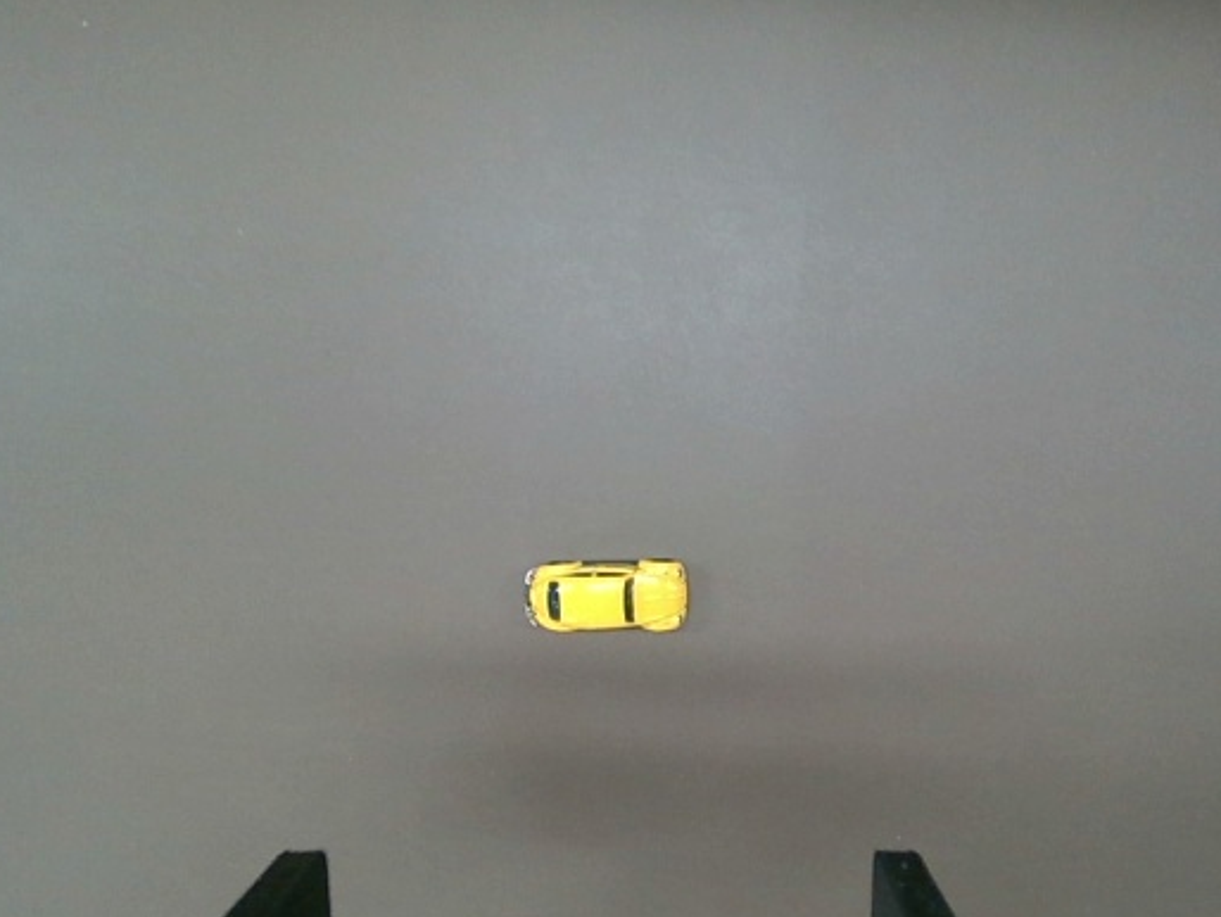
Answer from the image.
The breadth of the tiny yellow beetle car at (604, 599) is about 4.4 centimeters.
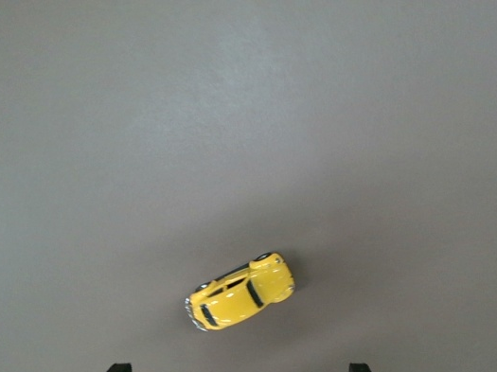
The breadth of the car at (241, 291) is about 4.8 centimeters.
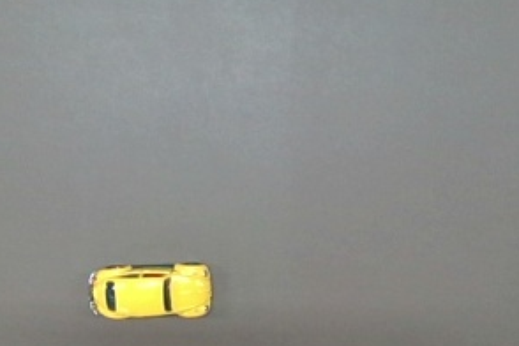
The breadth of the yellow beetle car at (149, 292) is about 4.3 centimeters.
